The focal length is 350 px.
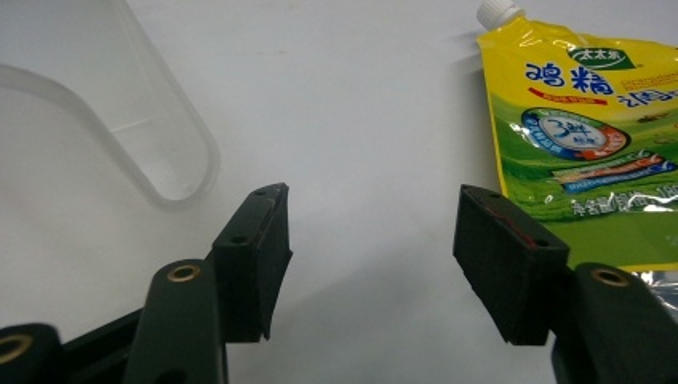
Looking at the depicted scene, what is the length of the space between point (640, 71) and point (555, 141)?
99mm

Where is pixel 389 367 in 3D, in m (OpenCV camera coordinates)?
(0.015, 0.053, 0.105)

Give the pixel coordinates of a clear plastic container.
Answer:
[120,103]

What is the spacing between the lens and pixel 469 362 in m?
0.106

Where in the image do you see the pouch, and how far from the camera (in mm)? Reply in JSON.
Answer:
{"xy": [584, 136], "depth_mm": 148}

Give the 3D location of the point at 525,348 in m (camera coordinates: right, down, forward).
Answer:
(0.058, 0.049, 0.108)

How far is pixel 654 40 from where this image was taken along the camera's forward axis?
0.765 ft

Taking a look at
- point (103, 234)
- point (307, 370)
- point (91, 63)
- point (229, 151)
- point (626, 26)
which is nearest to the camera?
point (307, 370)

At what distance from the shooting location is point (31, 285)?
0.396 feet

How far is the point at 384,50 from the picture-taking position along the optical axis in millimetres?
224

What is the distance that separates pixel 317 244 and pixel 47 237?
10.4 cm

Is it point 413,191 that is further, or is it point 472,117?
point 472,117

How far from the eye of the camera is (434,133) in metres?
0.173

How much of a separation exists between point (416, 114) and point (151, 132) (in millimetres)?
135

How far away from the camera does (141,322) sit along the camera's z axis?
52 mm

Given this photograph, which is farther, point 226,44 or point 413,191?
point 226,44

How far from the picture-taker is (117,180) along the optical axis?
0.498 feet

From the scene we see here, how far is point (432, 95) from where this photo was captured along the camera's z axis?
7.59 inches

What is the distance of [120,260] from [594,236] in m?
0.167
